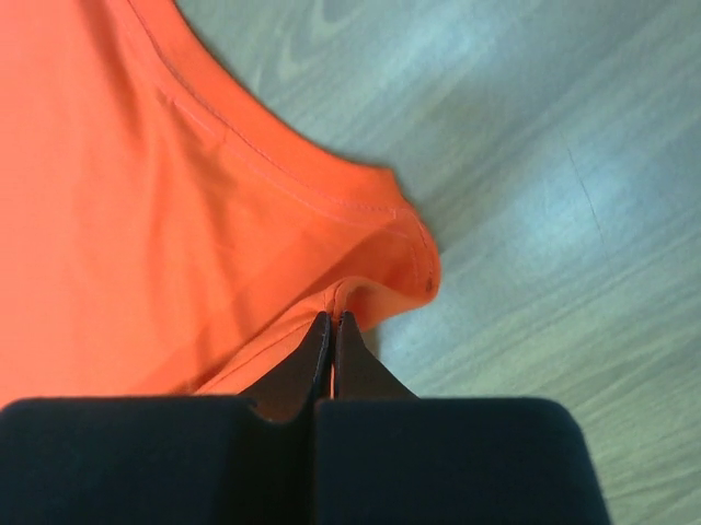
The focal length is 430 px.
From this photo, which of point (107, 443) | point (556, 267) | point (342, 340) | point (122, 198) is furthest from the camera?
point (122, 198)

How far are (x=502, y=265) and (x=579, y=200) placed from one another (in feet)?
0.142

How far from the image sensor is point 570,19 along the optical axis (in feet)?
0.537

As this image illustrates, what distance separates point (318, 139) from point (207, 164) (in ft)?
0.192

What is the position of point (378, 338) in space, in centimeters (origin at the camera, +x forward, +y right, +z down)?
(22.8, 1.3, 3.9)

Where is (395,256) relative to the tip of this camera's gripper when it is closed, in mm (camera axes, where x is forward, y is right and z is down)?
(62, 27, -24)

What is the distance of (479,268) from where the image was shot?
205 millimetres

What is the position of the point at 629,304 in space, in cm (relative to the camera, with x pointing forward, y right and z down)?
(19.7, 12.8, 1.8)

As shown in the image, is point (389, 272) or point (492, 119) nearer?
point (492, 119)

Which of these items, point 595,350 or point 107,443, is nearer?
point 107,443

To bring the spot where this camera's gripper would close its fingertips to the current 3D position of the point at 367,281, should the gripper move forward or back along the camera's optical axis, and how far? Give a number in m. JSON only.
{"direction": "forward", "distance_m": 0.058}

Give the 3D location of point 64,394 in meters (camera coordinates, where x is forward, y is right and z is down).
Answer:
(0.296, -0.202, 0.090)

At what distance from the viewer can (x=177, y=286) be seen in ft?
0.804

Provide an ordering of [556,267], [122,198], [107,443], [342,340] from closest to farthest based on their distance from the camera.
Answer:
[107,443] → [342,340] → [556,267] → [122,198]

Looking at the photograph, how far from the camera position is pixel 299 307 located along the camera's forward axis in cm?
23.3

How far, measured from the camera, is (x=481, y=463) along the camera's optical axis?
31 mm

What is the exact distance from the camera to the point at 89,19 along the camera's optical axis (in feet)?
0.654

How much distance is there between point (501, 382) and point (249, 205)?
0.159 m

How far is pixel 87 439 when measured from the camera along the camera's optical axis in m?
0.032

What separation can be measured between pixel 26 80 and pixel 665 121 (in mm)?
297

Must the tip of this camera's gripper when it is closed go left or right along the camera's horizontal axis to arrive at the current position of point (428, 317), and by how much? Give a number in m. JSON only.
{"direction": "right", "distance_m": 0.044}

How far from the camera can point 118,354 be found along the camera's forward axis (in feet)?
0.901

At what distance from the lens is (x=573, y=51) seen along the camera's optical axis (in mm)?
167

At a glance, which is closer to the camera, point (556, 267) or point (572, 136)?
point (572, 136)

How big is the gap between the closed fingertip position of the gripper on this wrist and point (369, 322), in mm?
69

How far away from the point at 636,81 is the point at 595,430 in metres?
0.169

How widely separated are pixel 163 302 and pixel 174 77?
0.125 m
